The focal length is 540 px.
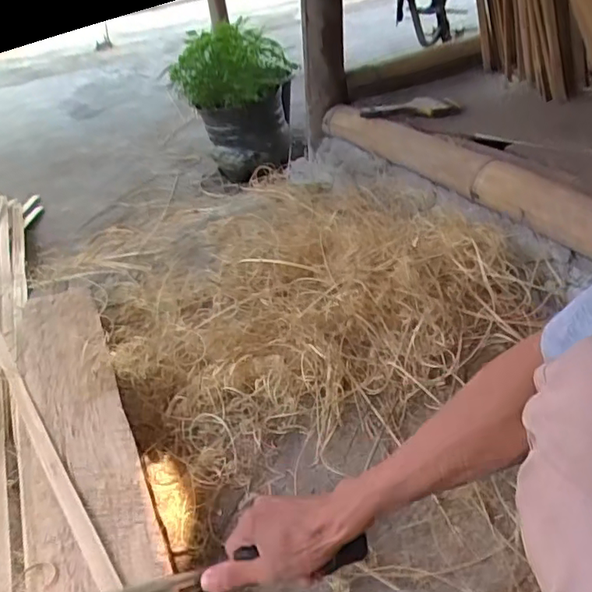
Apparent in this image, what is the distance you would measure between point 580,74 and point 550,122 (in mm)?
171

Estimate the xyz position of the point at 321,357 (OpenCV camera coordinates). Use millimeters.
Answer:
(37, 91, 795)

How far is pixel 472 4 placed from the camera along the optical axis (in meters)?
1.442

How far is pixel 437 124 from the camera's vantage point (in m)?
1.107

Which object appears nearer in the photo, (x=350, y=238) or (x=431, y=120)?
(x=350, y=238)

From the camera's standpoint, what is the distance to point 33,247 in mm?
1326

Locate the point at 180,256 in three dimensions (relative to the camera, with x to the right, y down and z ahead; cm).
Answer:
(-23.3, -7.9, 108.3)

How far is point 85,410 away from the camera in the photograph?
2.321 ft

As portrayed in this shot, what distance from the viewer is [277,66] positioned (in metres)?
1.431

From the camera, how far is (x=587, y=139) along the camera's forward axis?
1.005 meters

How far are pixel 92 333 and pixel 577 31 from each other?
117.0 centimetres

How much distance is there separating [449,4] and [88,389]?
1269mm

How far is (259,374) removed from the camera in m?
0.797

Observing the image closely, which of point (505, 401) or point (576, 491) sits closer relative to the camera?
point (576, 491)

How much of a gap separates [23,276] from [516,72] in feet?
3.934

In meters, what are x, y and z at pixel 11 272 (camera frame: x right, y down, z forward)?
(-0.593, -0.049, 1.120)

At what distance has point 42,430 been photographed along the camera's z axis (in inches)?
27.02

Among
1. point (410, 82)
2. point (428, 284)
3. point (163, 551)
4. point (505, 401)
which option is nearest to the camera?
point (505, 401)

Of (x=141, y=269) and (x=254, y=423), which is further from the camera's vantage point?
(x=141, y=269)

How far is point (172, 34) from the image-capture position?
98.46 inches

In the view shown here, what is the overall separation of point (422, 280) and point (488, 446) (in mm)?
429

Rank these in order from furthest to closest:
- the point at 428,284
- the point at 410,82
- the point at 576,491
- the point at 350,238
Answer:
the point at 410,82 → the point at 350,238 → the point at 428,284 → the point at 576,491

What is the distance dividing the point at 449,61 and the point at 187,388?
1.068m
